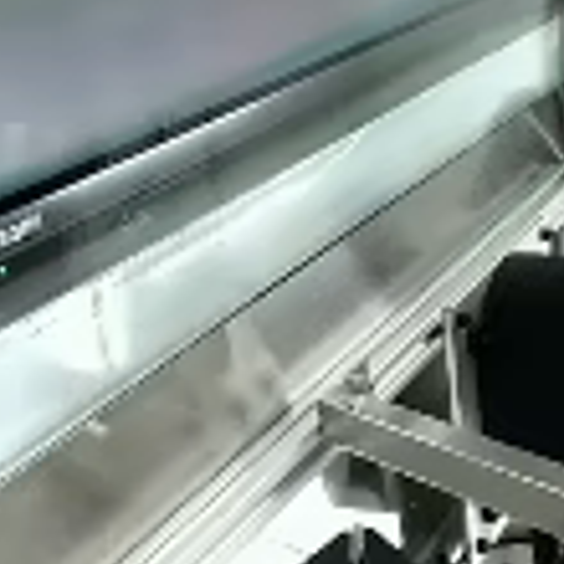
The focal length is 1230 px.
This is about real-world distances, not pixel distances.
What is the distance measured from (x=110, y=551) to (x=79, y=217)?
10.7 cm

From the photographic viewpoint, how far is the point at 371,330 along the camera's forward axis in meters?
0.549

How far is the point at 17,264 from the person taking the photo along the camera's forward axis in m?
0.352

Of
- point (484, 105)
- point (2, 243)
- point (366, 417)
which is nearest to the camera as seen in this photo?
point (2, 243)

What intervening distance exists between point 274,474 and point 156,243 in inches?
4.38

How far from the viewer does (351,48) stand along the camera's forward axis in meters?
0.524

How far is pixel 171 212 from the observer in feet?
1.363

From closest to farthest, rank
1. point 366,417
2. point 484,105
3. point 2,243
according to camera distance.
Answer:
point 2,243 < point 366,417 < point 484,105

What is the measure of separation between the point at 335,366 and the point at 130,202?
15.6cm

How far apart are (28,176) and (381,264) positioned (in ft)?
0.779

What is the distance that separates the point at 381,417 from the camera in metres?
0.480

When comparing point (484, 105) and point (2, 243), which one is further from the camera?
point (484, 105)

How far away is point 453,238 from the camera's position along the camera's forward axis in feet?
2.057

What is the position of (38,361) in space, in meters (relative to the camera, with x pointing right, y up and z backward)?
(-0.071, -0.023, -0.362)

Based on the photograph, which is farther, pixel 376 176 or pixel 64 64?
pixel 376 176

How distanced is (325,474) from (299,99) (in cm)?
15.1

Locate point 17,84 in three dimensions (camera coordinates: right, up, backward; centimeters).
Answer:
(-7.2, 5.4, -34.9)

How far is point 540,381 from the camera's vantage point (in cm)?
61.0

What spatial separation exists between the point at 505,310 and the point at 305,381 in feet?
0.538

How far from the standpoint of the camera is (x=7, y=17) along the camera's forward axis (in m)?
0.344

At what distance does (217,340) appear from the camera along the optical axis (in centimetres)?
44.4

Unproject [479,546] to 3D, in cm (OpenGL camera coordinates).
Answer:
(10.6, -14.2, -64.9)

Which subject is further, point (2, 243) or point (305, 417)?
point (305, 417)
